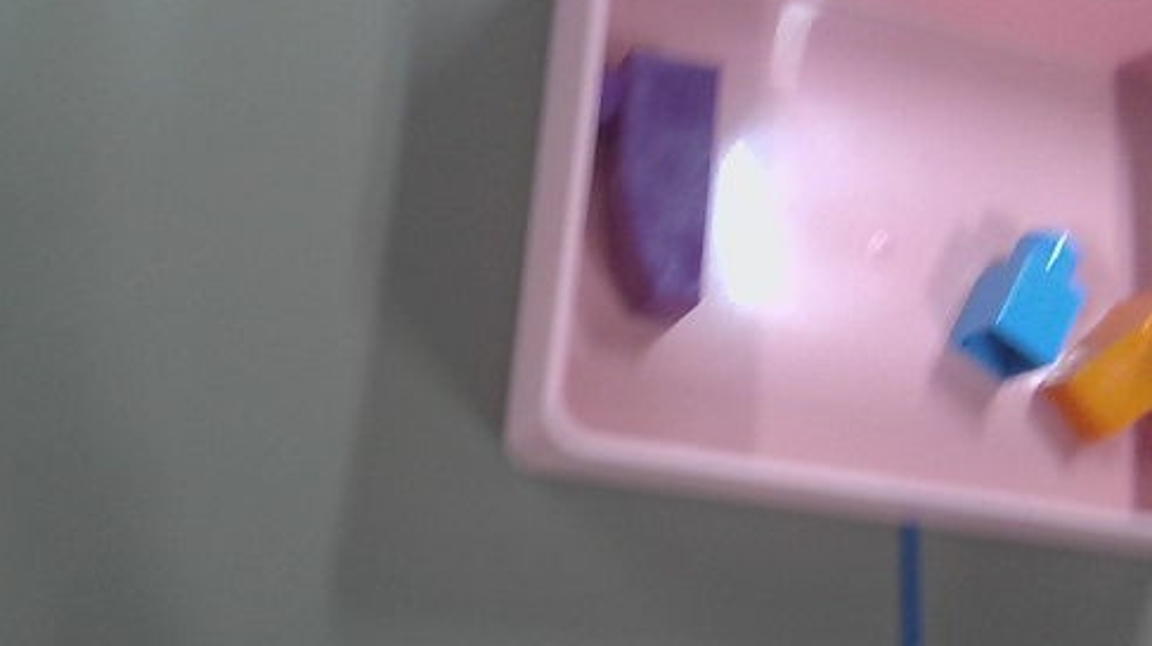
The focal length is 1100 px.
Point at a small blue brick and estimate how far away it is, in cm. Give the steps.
Position in the image: (1015, 318)
Edges: (988, 368), (1067, 236)
Span in pixels = √((1067 − 988)² + (368 − 236)²) = 154 px
Actual span ≈ 6.3 cm
Depth = focal length × actual span / span in pixels = 1100 × 6.3 / 154 = 45.0 cm
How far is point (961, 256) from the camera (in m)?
0.484
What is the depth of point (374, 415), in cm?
41.1
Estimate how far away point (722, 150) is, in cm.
46.4
